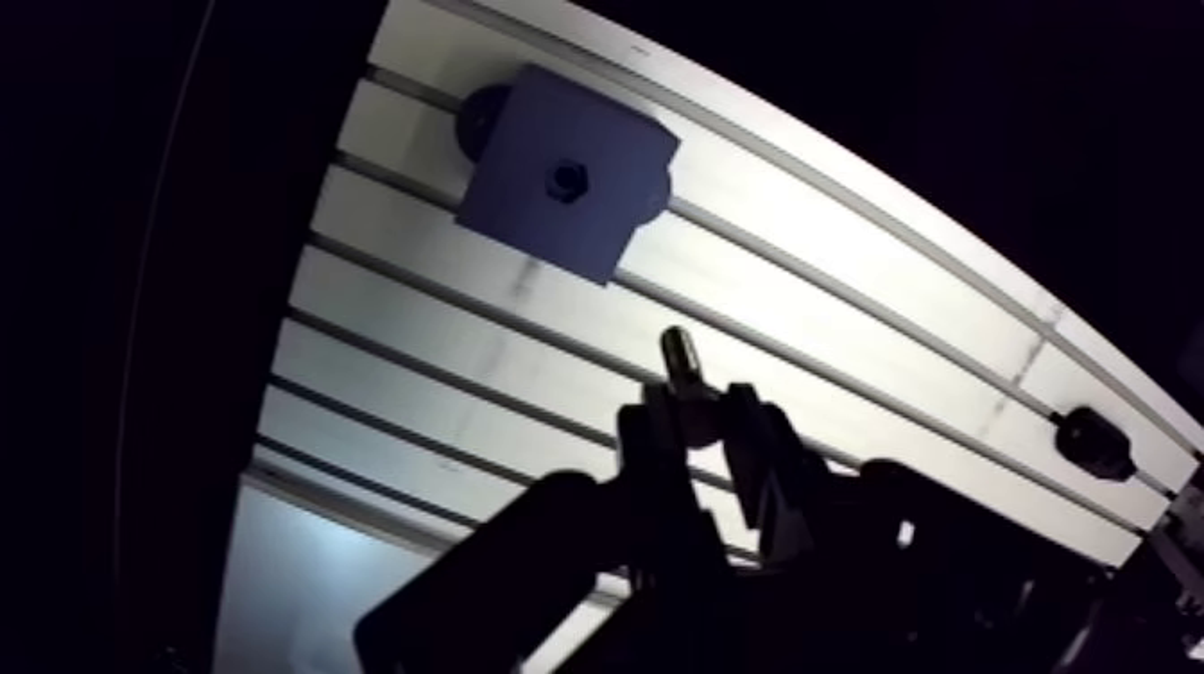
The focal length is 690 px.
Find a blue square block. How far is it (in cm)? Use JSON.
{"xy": [592, 224], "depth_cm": 29.7}
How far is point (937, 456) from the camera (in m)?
0.44
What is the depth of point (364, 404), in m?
0.41
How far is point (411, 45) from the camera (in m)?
0.32
